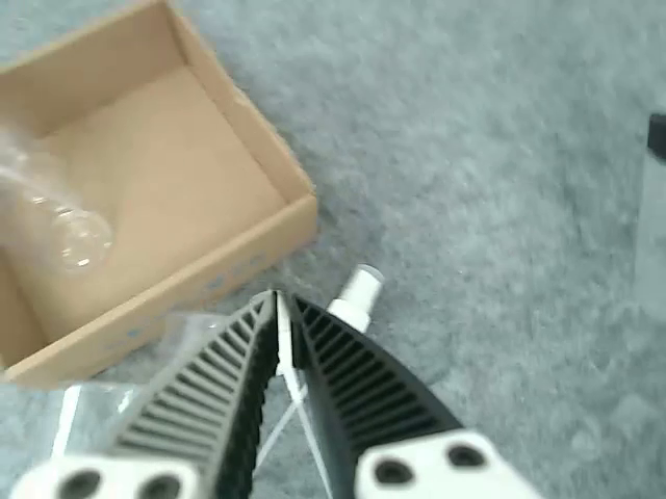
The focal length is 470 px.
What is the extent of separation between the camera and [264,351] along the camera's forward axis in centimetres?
11.3

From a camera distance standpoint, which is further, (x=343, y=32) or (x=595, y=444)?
(x=343, y=32)

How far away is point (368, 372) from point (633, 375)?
0.22 m

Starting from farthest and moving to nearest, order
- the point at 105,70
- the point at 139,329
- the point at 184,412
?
the point at 105,70 > the point at 139,329 > the point at 184,412

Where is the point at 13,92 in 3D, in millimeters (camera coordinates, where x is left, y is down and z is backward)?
(192, -96, -283)

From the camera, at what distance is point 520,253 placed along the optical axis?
287mm

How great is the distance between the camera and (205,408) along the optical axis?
0.299 ft

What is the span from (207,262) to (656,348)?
249 millimetres

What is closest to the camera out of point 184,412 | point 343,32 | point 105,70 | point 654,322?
point 184,412

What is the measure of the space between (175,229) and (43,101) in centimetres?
11.8

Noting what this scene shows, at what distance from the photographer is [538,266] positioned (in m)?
0.28

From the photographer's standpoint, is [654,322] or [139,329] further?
[654,322]

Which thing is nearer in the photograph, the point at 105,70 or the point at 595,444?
the point at 595,444

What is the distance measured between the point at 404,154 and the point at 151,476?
0.899ft

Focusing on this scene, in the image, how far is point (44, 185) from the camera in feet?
0.97

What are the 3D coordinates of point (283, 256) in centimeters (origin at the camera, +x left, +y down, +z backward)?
(2.9, 0.3, -28.0)

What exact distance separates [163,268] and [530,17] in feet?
1.08

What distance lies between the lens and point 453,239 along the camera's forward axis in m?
0.29

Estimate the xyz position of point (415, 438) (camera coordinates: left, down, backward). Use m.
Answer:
(-0.015, 0.033, -0.084)

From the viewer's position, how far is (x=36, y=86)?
0.29 metres

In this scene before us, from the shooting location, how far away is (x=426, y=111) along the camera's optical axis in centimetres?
32.9

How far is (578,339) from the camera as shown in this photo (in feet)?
0.87

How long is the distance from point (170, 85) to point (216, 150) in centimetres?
6.3
